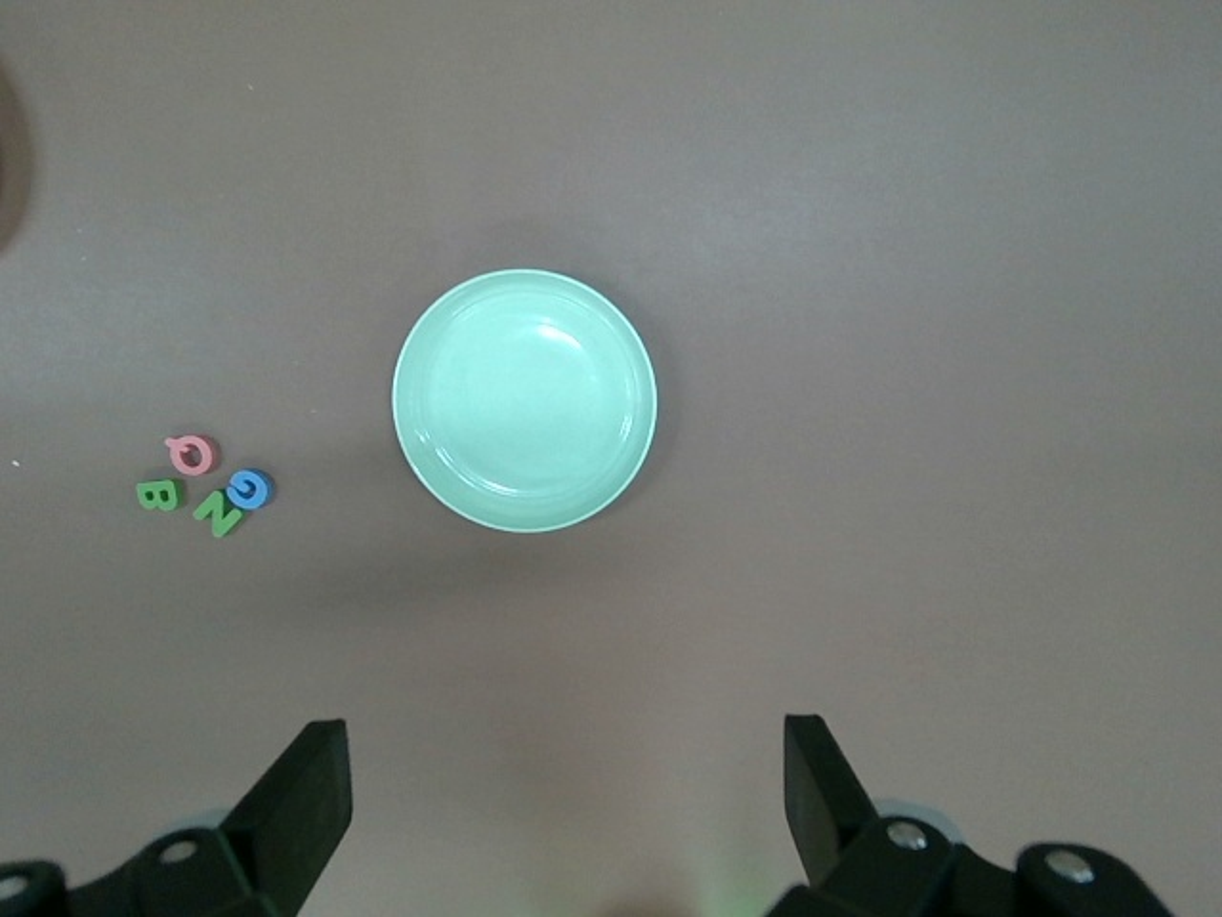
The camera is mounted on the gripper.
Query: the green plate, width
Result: 7.7 inches
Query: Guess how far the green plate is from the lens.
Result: 22.6 inches
